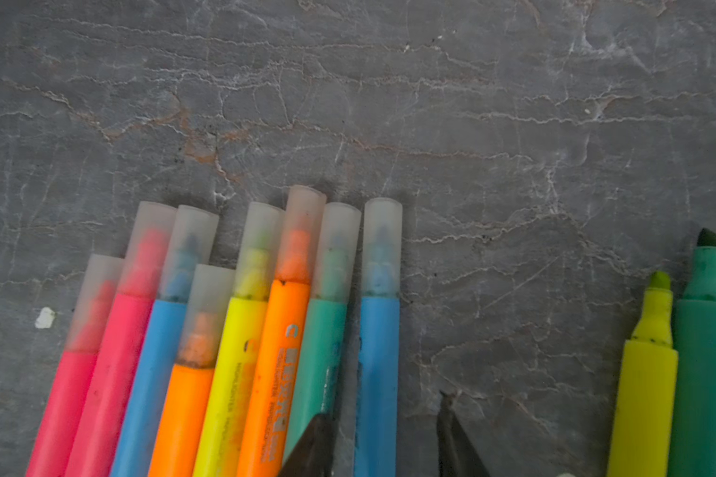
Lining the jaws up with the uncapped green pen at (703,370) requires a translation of 4 inches to the right and 0 inches up.
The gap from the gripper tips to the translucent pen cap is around 2 inches.
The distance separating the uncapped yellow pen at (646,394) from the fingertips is 4 inches.
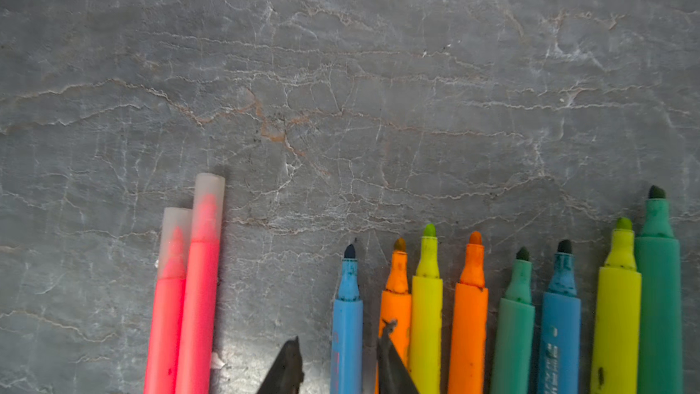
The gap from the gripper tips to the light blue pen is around 2 inches.
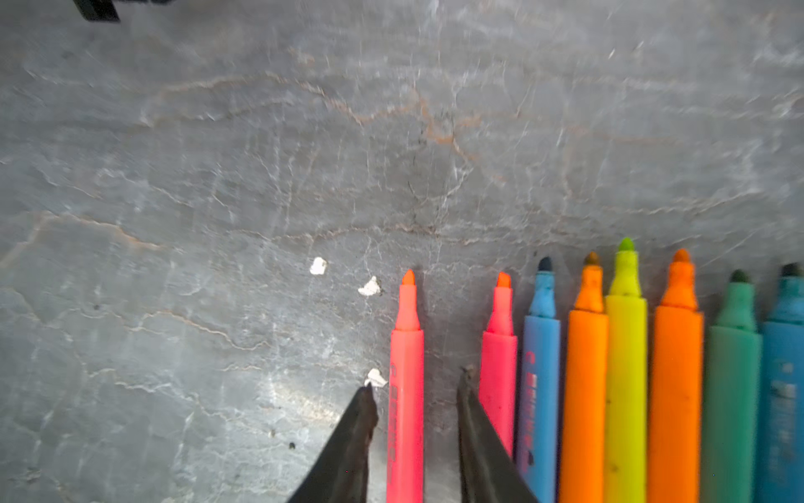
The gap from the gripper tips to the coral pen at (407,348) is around 1 inch.
